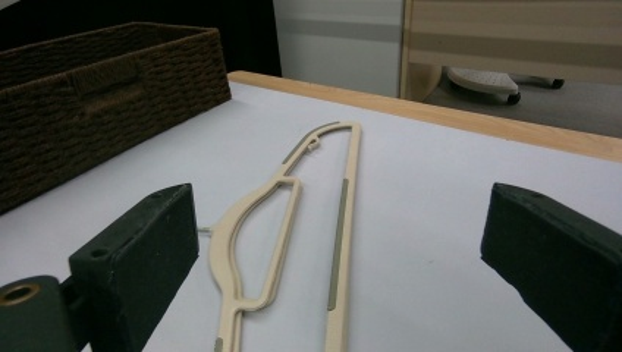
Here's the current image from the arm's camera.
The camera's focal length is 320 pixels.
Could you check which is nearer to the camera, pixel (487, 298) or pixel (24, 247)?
Pixel (487, 298).
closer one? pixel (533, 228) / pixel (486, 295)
Pixel (533, 228).
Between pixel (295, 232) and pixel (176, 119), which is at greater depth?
Pixel (176, 119).
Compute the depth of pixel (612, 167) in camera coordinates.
~32.0 cm.
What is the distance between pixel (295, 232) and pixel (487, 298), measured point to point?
~16.1 cm.
